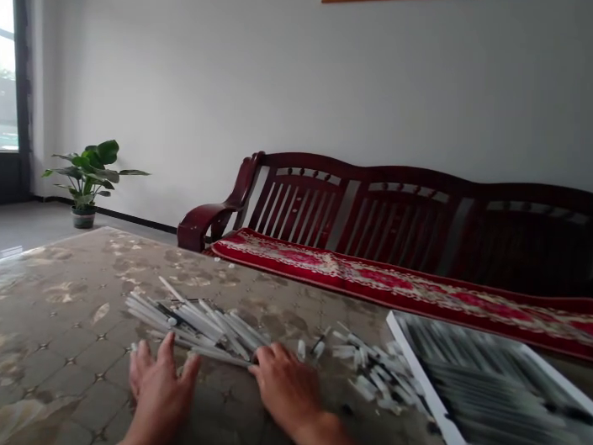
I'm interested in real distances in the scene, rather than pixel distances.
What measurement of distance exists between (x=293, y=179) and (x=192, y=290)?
1101 millimetres

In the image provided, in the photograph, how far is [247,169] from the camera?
1.494m

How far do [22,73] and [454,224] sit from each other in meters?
3.187

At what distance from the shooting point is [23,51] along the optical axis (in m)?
1.349

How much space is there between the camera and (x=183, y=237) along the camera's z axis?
1047mm

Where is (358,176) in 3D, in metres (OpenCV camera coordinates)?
(0.315, -0.335, 1.529)

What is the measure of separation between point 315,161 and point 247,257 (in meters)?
0.827

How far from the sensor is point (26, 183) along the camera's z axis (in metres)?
1.790

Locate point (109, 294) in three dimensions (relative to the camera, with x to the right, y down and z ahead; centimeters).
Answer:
(-38.9, 20.6, 50.0)

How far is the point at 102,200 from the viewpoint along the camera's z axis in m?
1.539

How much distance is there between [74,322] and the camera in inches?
16.02

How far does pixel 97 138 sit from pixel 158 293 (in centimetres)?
179.2

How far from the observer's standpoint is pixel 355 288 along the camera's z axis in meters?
1.083

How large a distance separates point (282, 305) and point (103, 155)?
1706 millimetres

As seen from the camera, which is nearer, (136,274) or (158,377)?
(158,377)

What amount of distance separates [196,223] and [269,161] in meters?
0.711

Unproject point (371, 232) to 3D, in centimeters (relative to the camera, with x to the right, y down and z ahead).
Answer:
(36.9, 6.1, 156.8)

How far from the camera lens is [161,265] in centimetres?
66.4

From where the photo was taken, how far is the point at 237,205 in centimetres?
151.9
